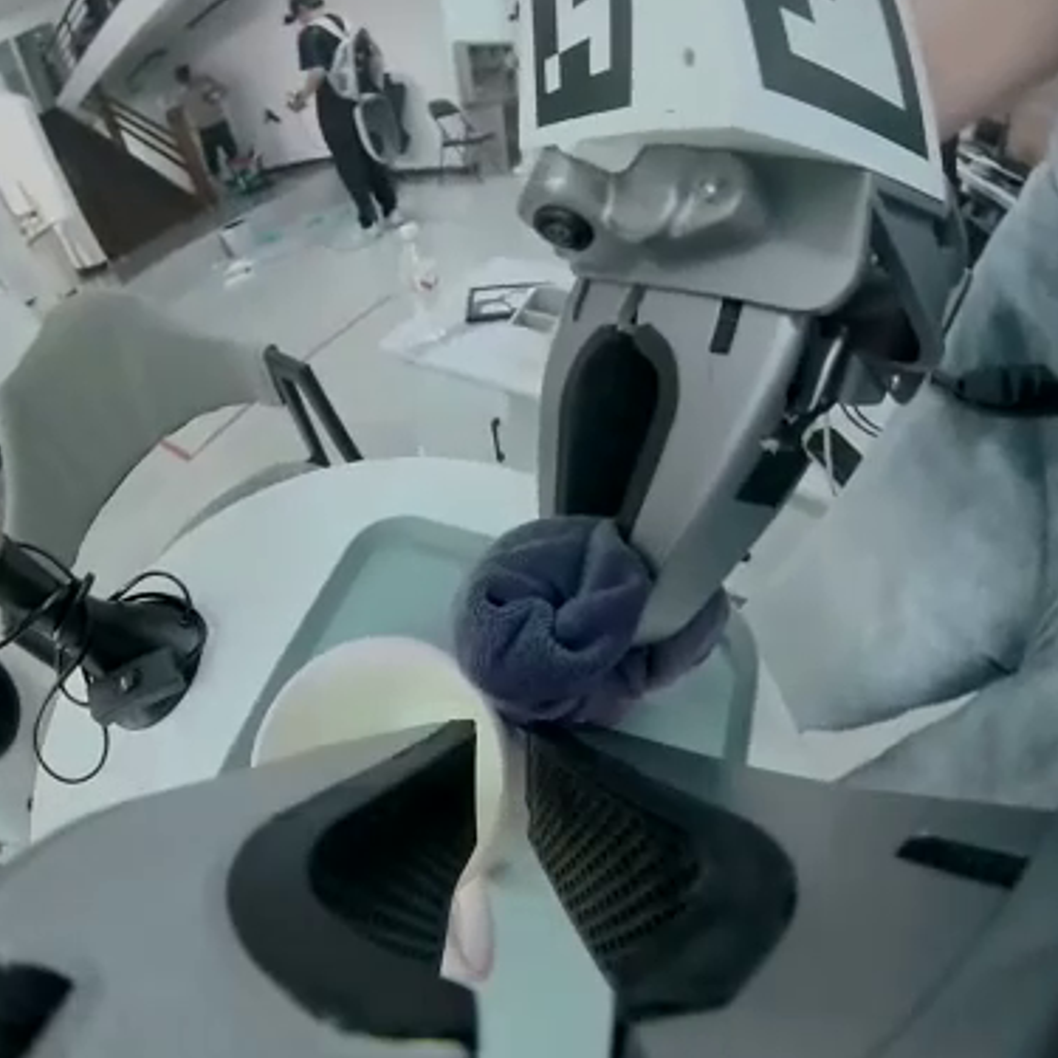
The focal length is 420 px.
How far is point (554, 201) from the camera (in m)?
0.088
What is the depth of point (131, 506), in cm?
125.6
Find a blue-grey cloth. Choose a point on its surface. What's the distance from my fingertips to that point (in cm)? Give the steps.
Where the fingertips would meet: pixel (534, 712), depth ≈ 11.0 cm
Blue-grey cloth: pixel (551, 602), depth ≈ 9.6 cm
Forward = object depth − fingertip depth = 9.6 − 11.0 = -1.4 cm
Right of the fingertips ≈ 0.3 cm
Down from the fingertips ≈ -3.4 cm
Total distance = √(forward² + right² + down²) = √((-1.4)² + 0.3² + (-3.4)²) = 3.7 cm
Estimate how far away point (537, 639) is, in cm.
8.8
